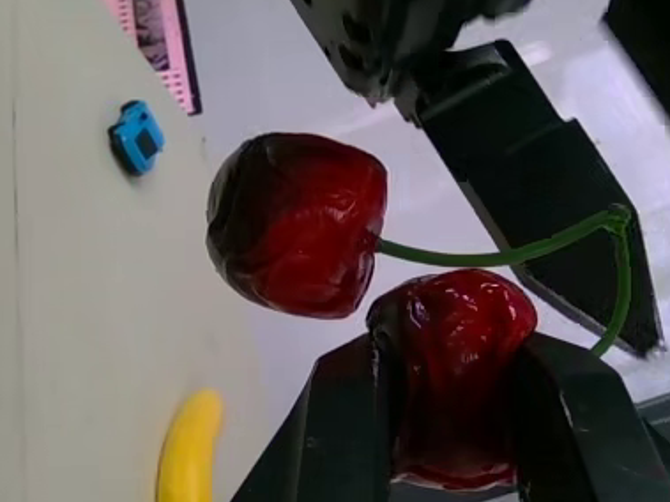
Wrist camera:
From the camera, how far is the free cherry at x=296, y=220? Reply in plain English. In this image, the depth of the free cherry at x=296, y=220 is roughly 4.1 in.
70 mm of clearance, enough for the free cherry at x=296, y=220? Yes.
